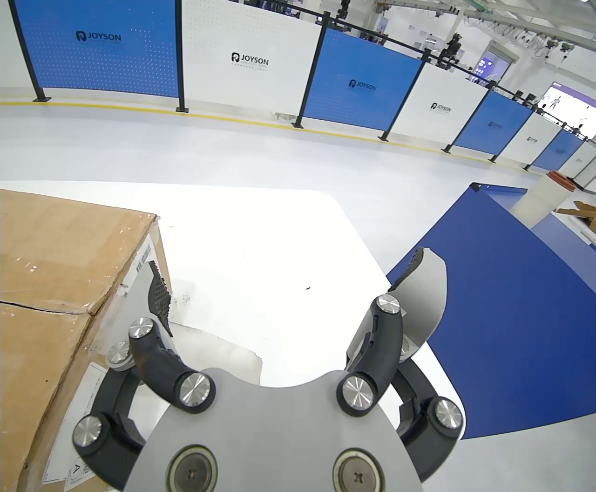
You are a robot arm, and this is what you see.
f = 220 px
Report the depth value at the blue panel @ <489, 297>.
0.62 meters.

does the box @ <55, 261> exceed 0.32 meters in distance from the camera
No.

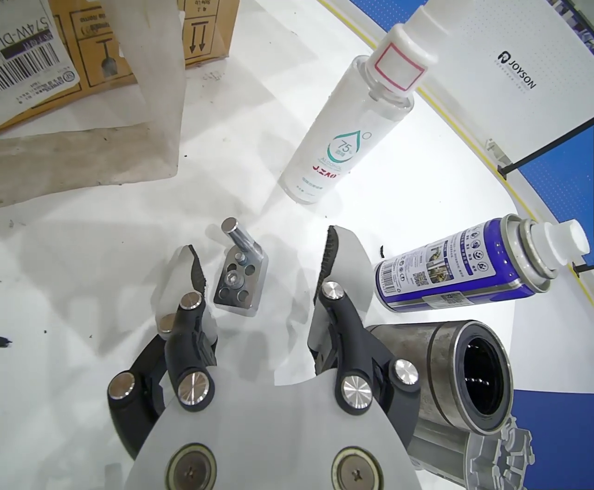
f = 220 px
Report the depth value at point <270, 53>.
1.40 meters.

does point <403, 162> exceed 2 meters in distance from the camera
No.

